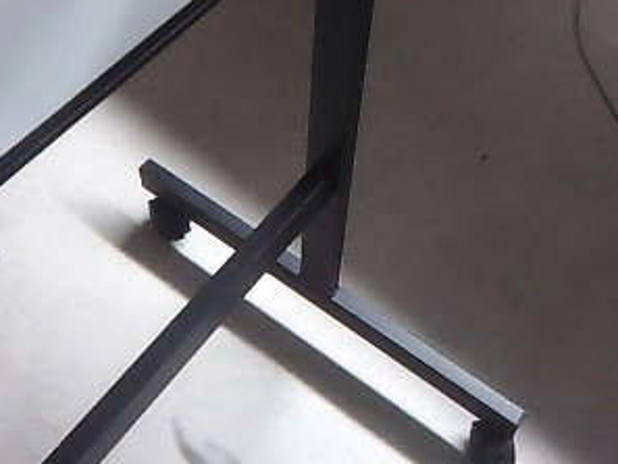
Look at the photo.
Looking at this photo, what's the depth of the surface at column 336, row 456? Reply in plain English.

The range from the camera to the surface at column 336, row 456 is 1088 millimeters.

How far is the surface at column 302, row 213 from me, looking through this camera? Reply in plain English.

Looking through the camera, the surface at column 302, row 213 is about 857 millimeters away.

I need the actual distance from the surface at column 614, row 267 to the surface at column 302, row 213, not the on-screen one. Reply in plain English.

The distance from the surface at column 614, row 267 to the surface at column 302, row 213 is 539 millimeters.

Which of these is closer to the viewer: the surface at column 465, row 32 or the surface at column 614, row 267? Reply in plain English.

The nearer to the camera, of the surface at column 465, row 32 and the surface at column 614, row 267, is the surface at column 614, row 267.

Report the depth value at the surface at column 612, row 413. Reply in plain English.

Seen from the camera, the surface at column 612, row 413 lies at a depth of 1115 millimeters.

